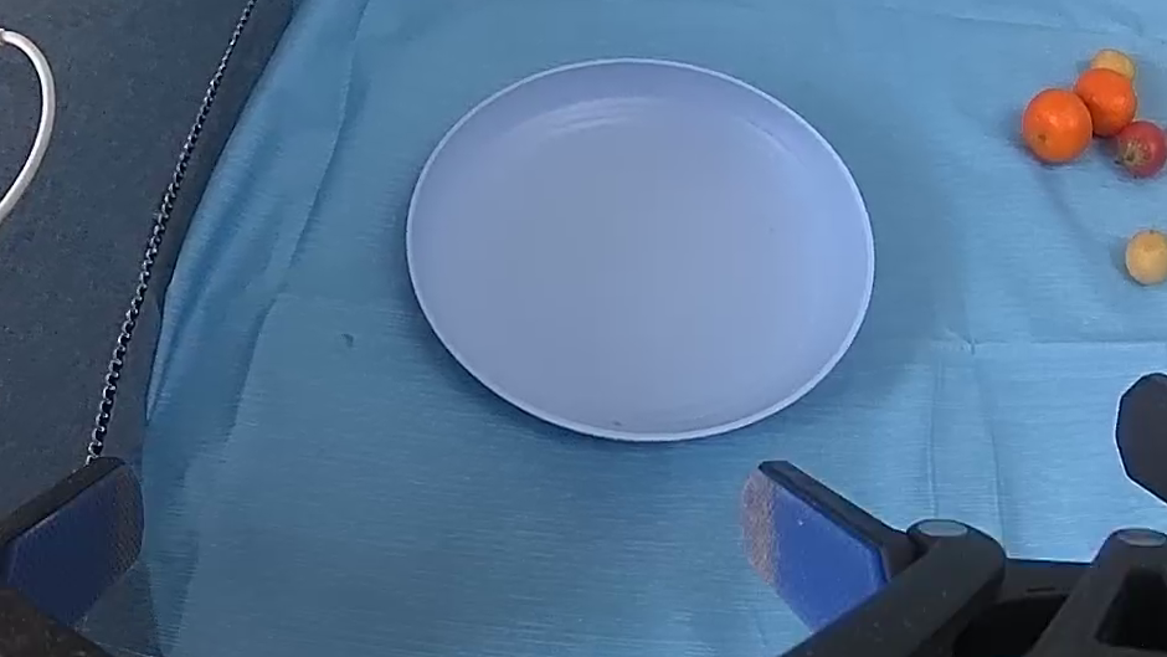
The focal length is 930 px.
Q: Which edge of the photo, left or right, is the red fruit at (1142,145) farther from?
A: left
Q: Poking the red fruit at (1142,145) so it moves away from the image's vertical centre line: left or right side?
A: left
